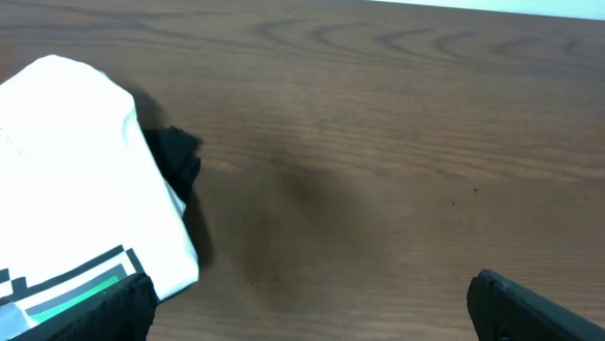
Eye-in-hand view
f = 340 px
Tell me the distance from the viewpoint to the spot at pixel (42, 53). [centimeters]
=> 47.3 cm.
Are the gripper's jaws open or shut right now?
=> Open
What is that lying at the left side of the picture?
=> White cloth with a printed pattern
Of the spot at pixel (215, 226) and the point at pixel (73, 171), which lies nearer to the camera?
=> The point at pixel (73, 171).
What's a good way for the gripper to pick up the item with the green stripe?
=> Pinch a raised fold or edge gently and lift it slowly.
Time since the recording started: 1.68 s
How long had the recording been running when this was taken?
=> It had been running for 1.68 s.
